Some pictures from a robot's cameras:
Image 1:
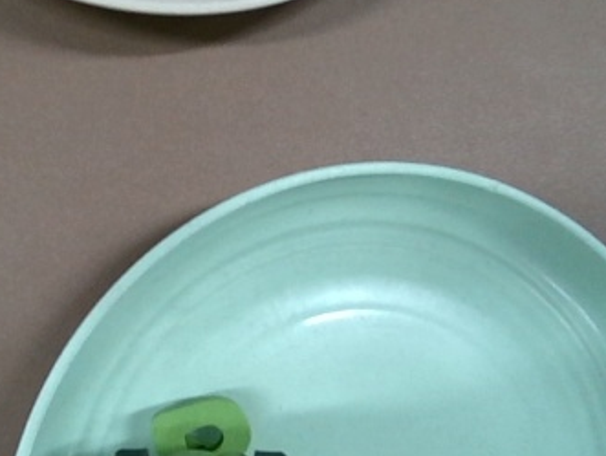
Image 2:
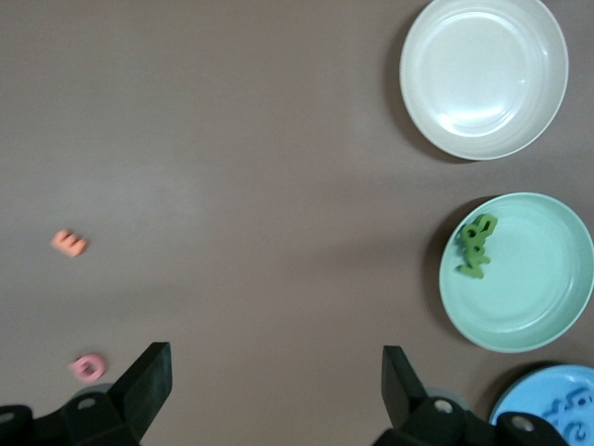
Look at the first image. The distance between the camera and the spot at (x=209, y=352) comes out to 19.5 cm.
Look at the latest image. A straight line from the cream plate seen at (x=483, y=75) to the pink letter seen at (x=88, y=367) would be 60.2 cm long.
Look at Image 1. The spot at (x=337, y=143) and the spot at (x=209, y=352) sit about 7.3 cm from each other.
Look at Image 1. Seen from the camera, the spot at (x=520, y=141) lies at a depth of 23.2 cm.
